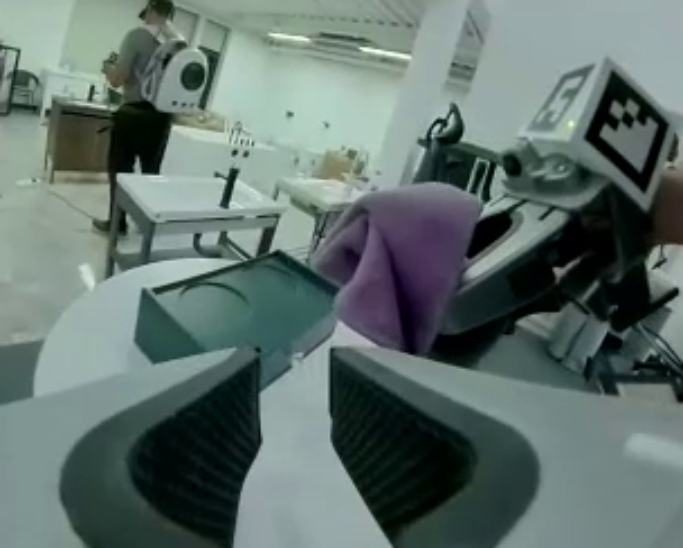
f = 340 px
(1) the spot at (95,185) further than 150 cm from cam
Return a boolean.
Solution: true
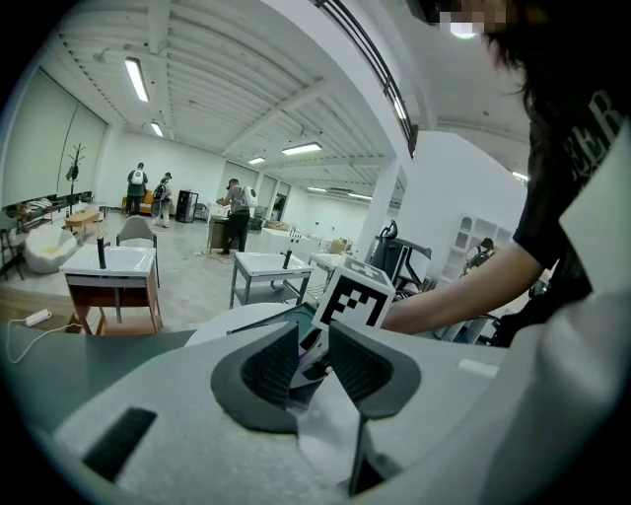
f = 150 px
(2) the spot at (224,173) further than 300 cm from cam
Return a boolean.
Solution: true
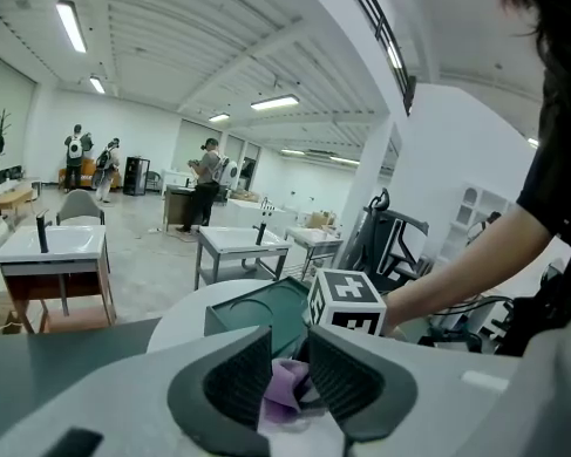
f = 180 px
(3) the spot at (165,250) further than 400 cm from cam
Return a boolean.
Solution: false
